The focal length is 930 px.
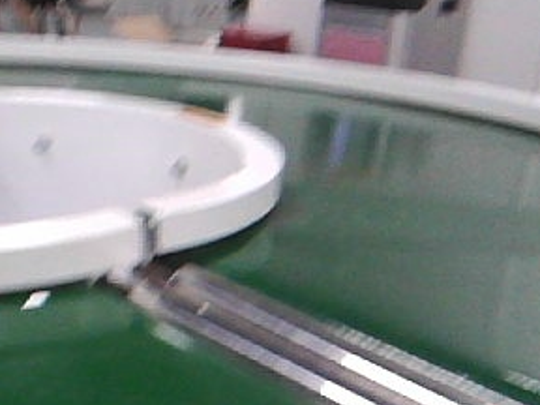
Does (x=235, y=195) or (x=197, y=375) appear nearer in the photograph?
(x=197, y=375)

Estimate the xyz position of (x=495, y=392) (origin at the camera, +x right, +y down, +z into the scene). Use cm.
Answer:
(13.4, 11.5, 57.9)

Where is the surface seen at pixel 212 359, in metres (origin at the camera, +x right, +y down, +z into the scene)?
(-0.036, 0.099, 0.586)

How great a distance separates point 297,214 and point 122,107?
341 mm

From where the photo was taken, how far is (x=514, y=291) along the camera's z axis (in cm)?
74.8

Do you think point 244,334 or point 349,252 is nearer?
point 244,334

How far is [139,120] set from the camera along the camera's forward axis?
1.131m

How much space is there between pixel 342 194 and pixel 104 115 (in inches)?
13.29

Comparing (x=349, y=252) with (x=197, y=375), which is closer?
(x=197, y=375)

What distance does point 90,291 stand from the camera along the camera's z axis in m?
0.673

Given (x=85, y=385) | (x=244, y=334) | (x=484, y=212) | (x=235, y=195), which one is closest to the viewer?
(x=85, y=385)

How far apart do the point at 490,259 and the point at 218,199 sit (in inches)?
9.26

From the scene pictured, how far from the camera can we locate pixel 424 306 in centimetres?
70.3

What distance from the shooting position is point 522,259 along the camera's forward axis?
0.824m

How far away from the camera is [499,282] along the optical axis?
763 mm

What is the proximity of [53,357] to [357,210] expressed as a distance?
434mm

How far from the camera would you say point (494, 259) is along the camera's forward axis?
0.818 metres

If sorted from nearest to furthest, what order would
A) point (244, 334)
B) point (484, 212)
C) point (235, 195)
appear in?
1. point (244, 334)
2. point (235, 195)
3. point (484, 212)

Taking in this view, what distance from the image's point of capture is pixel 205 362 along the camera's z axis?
579 mm

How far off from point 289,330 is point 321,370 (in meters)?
0.058

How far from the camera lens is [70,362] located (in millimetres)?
560

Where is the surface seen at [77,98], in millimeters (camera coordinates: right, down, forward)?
(-244, -134, 1177)
